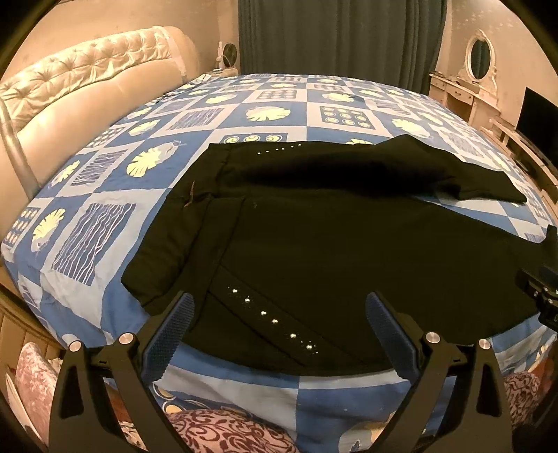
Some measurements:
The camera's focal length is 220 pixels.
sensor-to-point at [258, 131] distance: 44.4 cm
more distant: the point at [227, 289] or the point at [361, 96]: the point at [361, 96]
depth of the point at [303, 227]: 22.7 cm
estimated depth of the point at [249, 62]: 219.3 cm
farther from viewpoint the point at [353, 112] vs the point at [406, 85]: the point at [406, 85]
